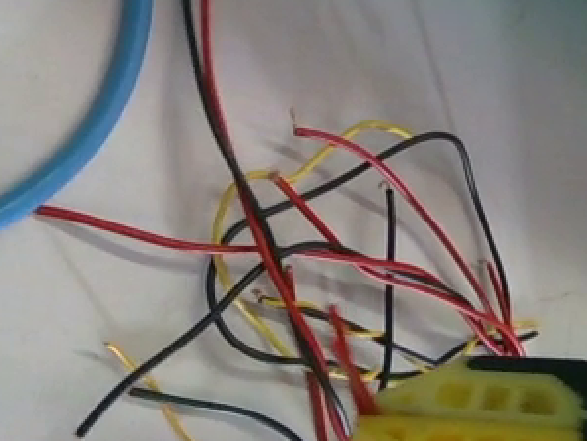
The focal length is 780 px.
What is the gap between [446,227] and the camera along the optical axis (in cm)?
36.1

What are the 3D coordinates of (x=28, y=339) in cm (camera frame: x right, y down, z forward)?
(-8.1, 3.6, 24.4)

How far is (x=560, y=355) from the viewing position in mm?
433

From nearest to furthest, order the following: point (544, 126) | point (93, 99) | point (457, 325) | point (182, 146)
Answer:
point (93, 99) < point (182, 146) < point (457, 325) < point (544, 126)

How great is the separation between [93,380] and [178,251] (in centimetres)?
5.0

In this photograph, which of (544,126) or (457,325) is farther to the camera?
(544,126)

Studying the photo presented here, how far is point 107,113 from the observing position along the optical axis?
24.5cm

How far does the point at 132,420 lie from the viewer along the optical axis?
10.63 inches

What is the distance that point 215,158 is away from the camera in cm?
27.8

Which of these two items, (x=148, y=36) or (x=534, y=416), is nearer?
(x=534, y=416)

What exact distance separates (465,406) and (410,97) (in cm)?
15.2

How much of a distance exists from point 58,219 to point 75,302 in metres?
0.027

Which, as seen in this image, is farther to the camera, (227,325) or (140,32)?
(227,325)

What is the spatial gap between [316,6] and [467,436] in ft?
0.554

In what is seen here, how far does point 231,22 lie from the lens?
27.5cm

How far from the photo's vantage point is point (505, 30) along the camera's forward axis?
0.374 metres

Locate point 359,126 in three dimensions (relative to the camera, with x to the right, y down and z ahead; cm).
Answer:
(2.7, -3.9, 31.5)

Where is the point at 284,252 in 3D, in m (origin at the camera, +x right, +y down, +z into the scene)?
(-0.003, 0.012, 0.293)

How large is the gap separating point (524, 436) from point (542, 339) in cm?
22.0

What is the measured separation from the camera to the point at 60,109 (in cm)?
24.0

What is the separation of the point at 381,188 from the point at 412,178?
0.021 m

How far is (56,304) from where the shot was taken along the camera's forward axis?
0.248 meters

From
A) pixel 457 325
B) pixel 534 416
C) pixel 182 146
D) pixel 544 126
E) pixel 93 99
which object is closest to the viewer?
pixel 534 416
